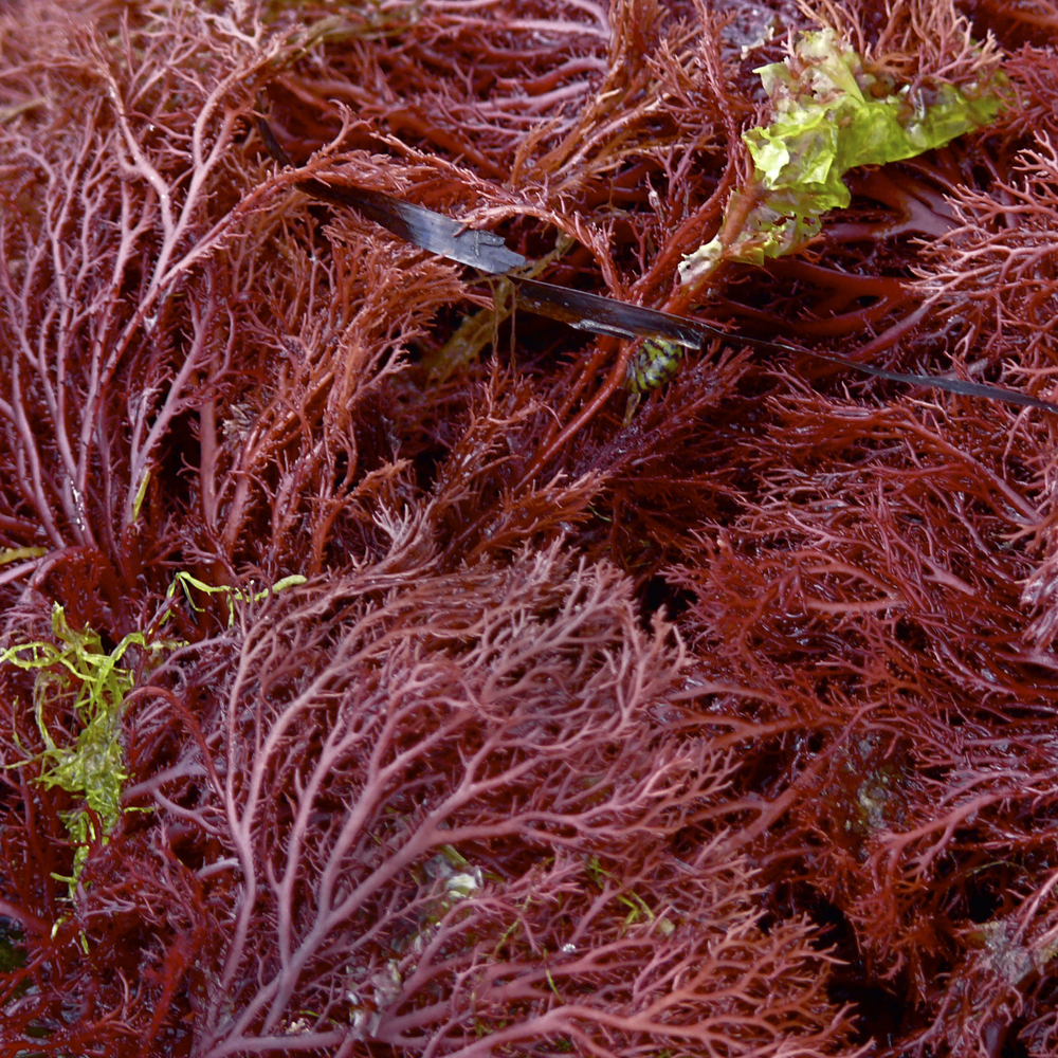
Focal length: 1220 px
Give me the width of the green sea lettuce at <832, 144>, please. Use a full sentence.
A grasp on the green sea lettuce at <832, 144> requires a jaw opening of about 3.0 centimeters.

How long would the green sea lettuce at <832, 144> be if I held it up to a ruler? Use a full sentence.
The estimate for the length of the green sea lettuce at <832, 144> is 7.0 centimeters.

